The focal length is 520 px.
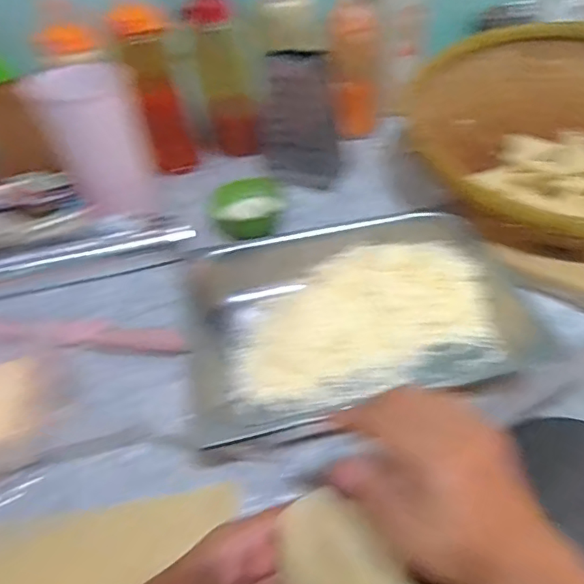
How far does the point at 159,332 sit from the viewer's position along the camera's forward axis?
584 mm

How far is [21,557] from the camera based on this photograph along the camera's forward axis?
1.425 ft

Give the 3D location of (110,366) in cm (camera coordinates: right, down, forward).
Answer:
(-17.0, 7.7, 55.0)

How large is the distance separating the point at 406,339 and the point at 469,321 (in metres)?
0.070

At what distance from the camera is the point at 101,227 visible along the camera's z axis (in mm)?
677

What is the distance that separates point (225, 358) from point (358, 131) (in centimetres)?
47.7

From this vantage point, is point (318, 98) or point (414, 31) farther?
point (414, 31)

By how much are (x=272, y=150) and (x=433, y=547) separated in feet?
2.225

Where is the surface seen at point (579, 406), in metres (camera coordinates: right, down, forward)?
(0.745, 0.297, 1.203)

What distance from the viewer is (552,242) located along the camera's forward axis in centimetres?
53.9

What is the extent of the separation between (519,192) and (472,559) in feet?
1.657

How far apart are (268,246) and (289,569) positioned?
38.2 centimetres

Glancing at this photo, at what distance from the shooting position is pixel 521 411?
0.533 meters

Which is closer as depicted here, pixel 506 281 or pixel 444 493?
pixel 444 493

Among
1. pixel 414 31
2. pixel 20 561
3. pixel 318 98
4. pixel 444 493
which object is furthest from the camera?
pixel 414 31

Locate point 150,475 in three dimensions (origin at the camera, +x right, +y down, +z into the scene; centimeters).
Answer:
(-11.5, 15.9, 46.2)

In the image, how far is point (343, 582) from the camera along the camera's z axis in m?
0.264

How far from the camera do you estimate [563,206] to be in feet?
1.958

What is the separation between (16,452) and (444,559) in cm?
39.3

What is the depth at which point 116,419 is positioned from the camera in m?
0.501

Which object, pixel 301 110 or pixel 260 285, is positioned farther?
pixel 301 110

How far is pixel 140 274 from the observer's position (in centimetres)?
65.0

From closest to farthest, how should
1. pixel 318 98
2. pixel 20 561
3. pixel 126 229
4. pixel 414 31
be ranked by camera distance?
pixel 20 561 < pixel 126 229 < pixel 318 98 < pixel 414 31
